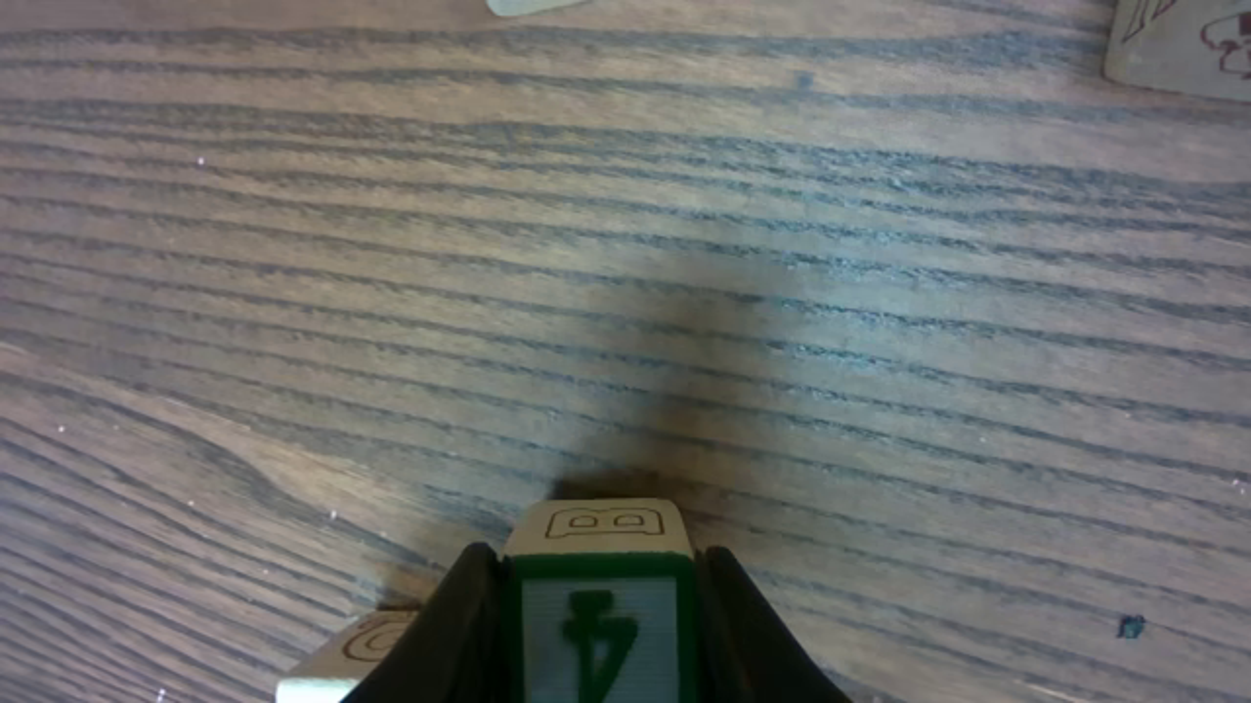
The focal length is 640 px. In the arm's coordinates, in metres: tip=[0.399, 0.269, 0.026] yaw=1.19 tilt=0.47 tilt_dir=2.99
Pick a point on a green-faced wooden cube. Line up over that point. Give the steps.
Green-faced wooden cube: at (601, 577)
Where the gripper would land: (618, 581)
Gap right in the picture: about -0.001 m
Gap up in the picture: about 0.004 m
Picture right, in the arm's axes = (cos(yaw), sin(yaw)) = (cos(1.19), sin(1.19)) = (0.372, 0.928)
Picture up, in the arm's axes = (-sin(yaw), cos(yaw)) = (-0.928, 0.372)
Move = gap right * picture right + gap up * picture up = -0.001 * (0.372, 0.928) + 0.004 * (-0.928, 0.372) = (-0.004, 0.001) m
Target = tip + move = (0.399, 0.269) + (-0.004, 0.001) = (0.395, 0.270) m
Length of the move = sqrt((-0.004)^2 + 0.001^2) = 0.004 m
Lined up before the move (within 0.02 m)? 0.004 < 0.02, so yes
